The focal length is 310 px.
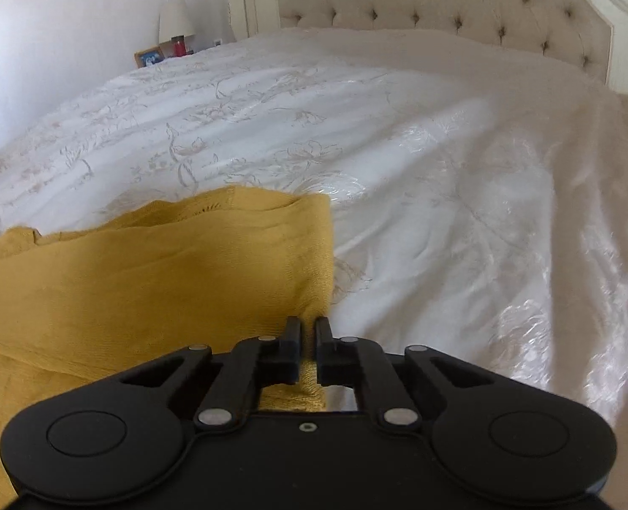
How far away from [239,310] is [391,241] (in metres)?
0.108

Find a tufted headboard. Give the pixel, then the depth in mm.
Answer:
[432,13], 793 mm

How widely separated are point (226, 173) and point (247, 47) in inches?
30.42

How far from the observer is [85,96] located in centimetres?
59.1

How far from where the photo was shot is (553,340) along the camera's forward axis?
133mm

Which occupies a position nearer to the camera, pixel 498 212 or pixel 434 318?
pixel 434 318

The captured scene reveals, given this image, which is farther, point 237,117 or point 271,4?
point 271,4

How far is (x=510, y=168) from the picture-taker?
0.842 feet

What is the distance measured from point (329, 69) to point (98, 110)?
0.487 meters

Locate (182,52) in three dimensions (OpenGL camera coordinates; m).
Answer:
(-0.583, 0.902, -1.105)

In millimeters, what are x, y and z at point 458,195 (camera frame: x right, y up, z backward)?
(116, 48, -231)

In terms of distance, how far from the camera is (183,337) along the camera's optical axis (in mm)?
133

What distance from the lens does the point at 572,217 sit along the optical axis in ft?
0.670

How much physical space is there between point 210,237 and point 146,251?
4.2 centimetres

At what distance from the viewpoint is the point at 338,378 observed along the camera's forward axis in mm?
97

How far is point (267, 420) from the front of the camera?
0.056m

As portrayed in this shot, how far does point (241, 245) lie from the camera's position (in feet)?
0.610

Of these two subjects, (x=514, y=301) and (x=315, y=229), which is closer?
(x=514, y=301)

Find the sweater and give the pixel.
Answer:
(136,283)
